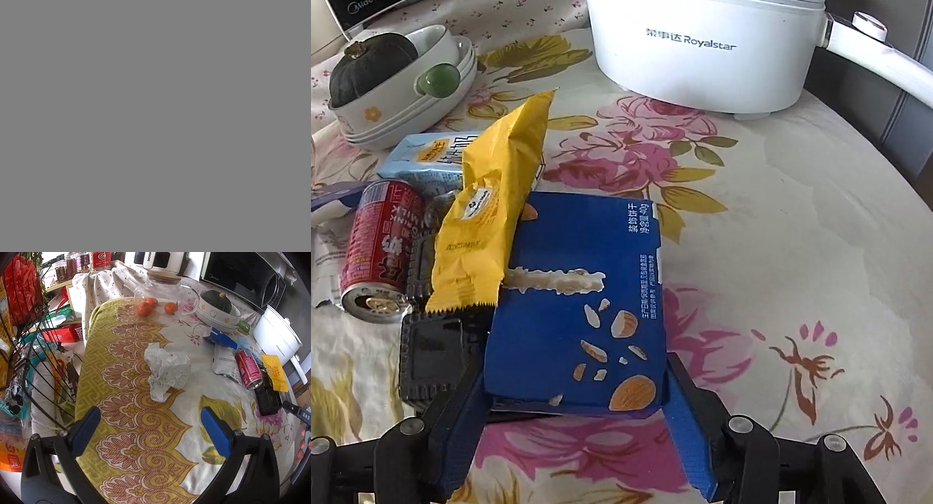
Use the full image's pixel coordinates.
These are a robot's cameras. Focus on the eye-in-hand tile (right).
The image puts the black tray @ 432,355 at a depth of 0.13 meters.
Of the yellow wrapper @ 492,207 and the spot at 761,463, the one sitting further away is the yellow wrapper @ 492,207.
The camera's distance to the red can @ 382,251 is greater than its distance to the blue snack box @ 575,305 by 0.04 meters.
The depth of the spot at 421,223 is 0.19 meters.
Given the spot at 687,20 and the spot at 580,140, the farther one from the lens is the spot at 580,140.
The tabletop @ 822,273 lies at roughly 0.19 meters from the camera.
